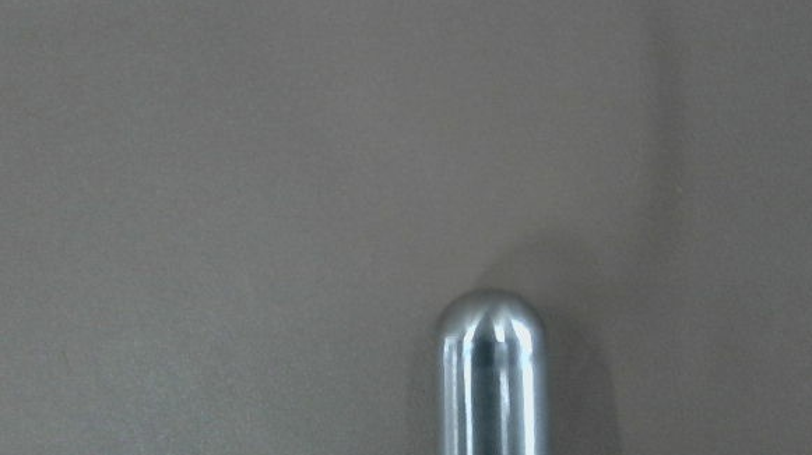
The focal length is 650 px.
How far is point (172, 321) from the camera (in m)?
0.168
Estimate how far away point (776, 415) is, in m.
0.146
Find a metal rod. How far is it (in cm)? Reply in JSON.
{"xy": [495, 433], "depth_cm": 13.6}
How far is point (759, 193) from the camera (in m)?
0.137
